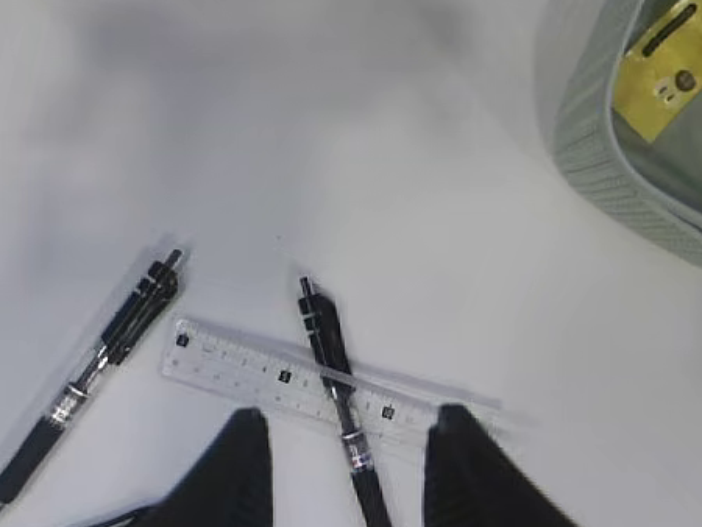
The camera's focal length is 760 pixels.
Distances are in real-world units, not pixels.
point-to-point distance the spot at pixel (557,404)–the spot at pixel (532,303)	0.050 m
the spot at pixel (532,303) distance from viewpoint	0.368 m
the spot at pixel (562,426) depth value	0.367 m
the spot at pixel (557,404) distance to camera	0.367 m
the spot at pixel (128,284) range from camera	0.352 m
